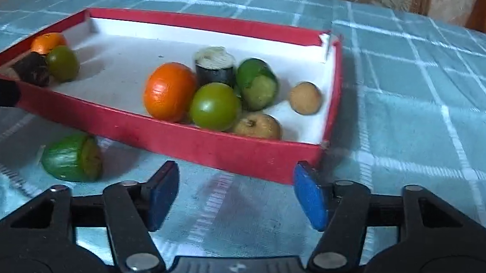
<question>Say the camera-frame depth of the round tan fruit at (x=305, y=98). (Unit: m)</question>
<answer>0.241</answer>
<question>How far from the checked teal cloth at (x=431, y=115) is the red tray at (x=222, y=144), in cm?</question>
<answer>21.0</answer>
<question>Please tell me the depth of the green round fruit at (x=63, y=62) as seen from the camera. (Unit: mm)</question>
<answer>267</answer>
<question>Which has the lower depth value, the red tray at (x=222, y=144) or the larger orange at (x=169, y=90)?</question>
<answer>red tray</answer>
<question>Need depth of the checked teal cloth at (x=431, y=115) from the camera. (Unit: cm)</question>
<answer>26.2</answer>
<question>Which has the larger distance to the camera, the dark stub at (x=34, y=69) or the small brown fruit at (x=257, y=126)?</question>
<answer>dark stub</answer>
